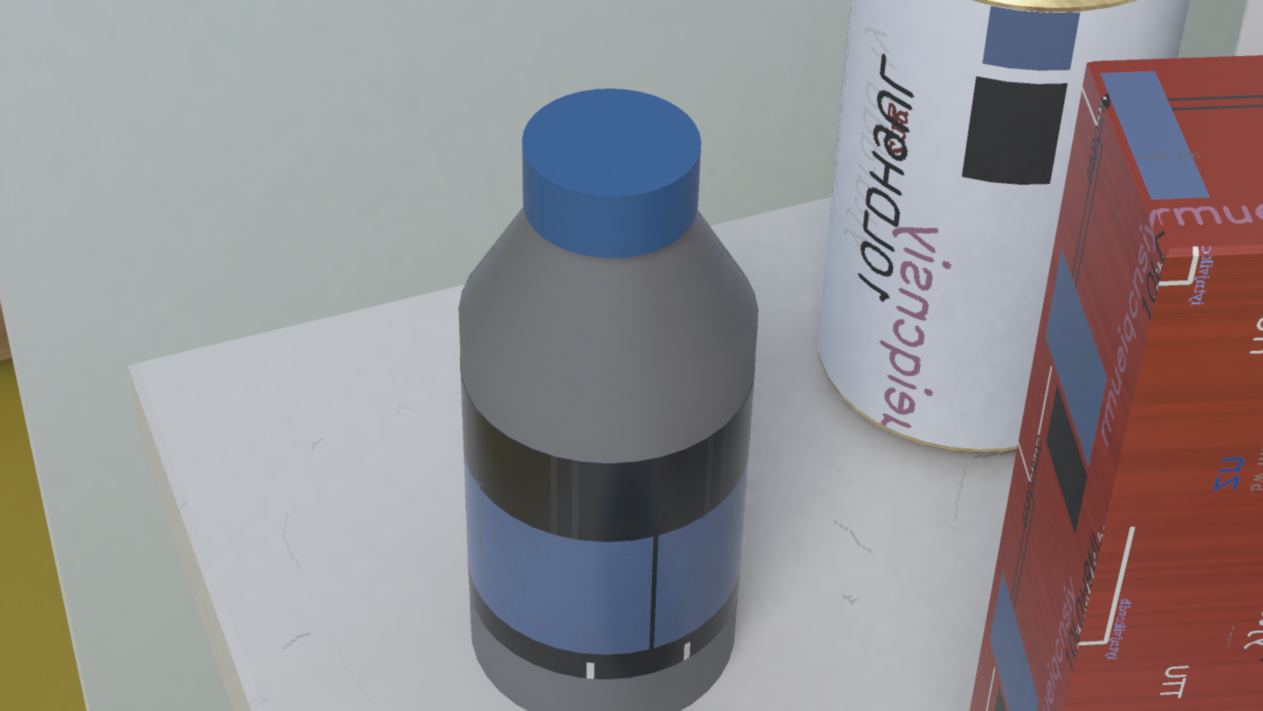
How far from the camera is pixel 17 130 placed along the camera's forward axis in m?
0.76

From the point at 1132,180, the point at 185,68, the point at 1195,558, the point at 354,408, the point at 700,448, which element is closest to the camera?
the point at 1132,180

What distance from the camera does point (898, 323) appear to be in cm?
49.2

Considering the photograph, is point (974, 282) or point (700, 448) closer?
point (700, 448)

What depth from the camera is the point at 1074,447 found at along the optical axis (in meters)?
0.32

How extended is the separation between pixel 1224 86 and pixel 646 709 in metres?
0.20

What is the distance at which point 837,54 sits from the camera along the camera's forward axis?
2.860ft

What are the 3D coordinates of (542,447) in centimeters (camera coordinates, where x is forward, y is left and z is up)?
(40.7, 1.5, -1.6)

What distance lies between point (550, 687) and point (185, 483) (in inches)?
4.03

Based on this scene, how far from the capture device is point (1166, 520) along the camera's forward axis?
1.005 ft

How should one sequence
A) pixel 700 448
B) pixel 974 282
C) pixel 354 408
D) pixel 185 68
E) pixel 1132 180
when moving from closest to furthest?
pixel 1132 180, pixel 700 448, pixel 974 282, pixel 354 408, pixel 185 68

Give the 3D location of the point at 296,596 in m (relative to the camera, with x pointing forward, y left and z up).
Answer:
(0.479, 0.068, -0.049)

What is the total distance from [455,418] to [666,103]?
13.8 cm

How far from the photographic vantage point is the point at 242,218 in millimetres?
815

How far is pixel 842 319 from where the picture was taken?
0.51 meters

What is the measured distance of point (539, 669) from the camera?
0.45m

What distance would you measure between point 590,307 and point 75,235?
17.29 inches

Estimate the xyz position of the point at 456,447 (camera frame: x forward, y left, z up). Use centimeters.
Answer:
(51.2, 3.8, -2.0)

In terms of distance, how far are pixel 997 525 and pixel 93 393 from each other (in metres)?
0.44

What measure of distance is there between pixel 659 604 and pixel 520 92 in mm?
419

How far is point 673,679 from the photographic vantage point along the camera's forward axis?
45.0cm

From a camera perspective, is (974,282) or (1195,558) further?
(974,282)

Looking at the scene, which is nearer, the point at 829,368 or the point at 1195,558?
the point at 1195,558
